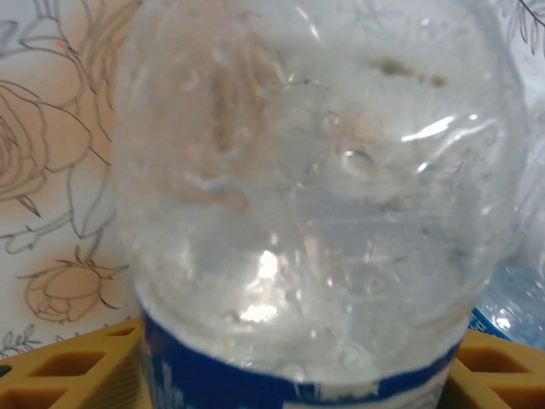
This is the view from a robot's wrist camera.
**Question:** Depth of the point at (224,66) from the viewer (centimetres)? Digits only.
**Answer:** 7.3

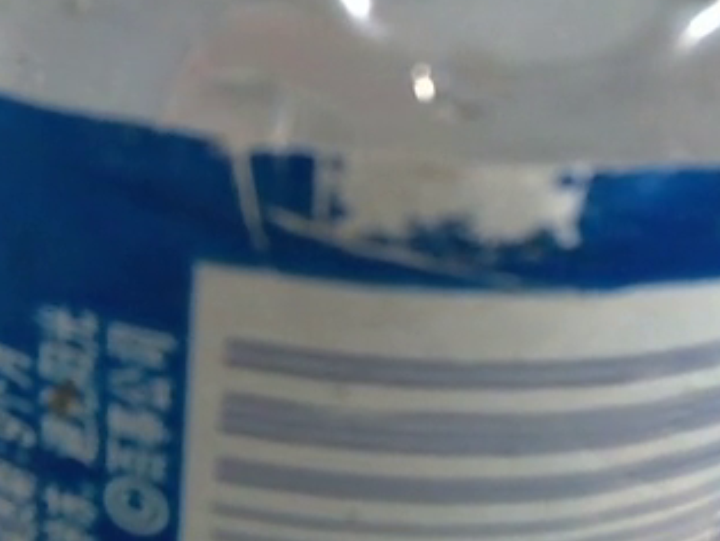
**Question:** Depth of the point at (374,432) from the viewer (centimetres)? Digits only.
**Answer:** 4.7

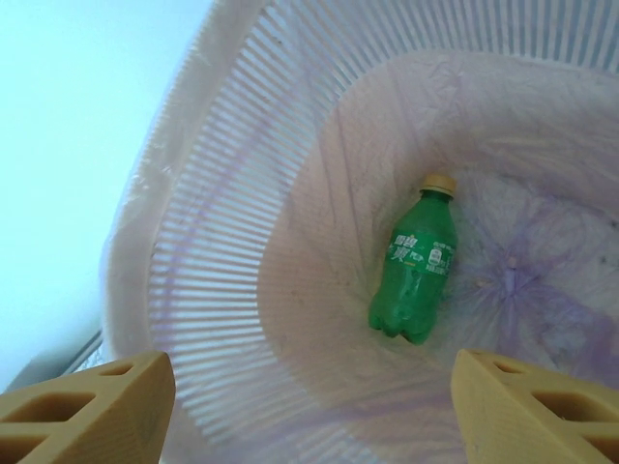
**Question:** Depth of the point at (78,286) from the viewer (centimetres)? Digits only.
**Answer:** 61.3

